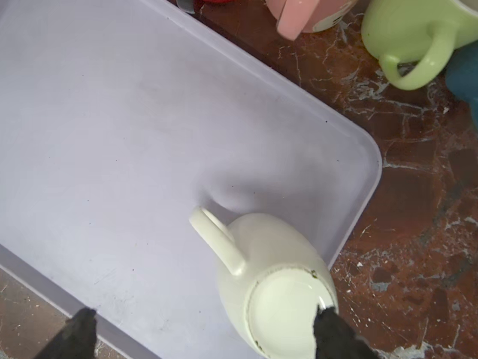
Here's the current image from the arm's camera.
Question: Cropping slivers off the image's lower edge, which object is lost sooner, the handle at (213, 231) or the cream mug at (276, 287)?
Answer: The cream mug

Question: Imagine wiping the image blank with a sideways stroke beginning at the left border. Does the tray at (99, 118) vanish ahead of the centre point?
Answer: Yes

